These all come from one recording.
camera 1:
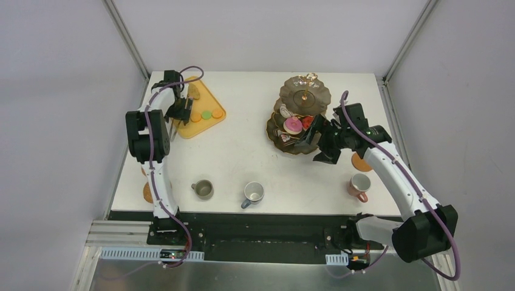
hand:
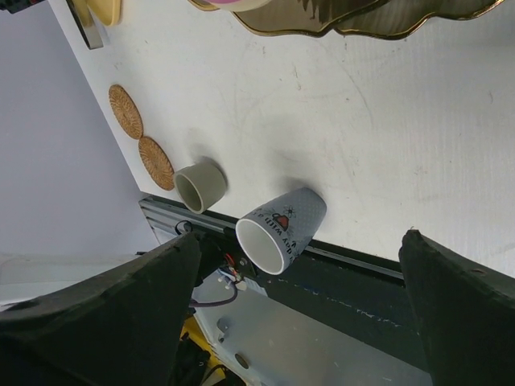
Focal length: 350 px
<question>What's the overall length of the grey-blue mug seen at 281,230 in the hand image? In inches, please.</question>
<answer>4.1 in.</answer>
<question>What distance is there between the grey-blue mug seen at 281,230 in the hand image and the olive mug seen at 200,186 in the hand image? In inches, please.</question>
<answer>7.2 in.</answer>
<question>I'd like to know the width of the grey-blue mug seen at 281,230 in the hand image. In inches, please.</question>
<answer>2.5 in.</answer>
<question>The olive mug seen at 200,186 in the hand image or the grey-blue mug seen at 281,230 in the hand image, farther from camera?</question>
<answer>The olive mug.</answer>
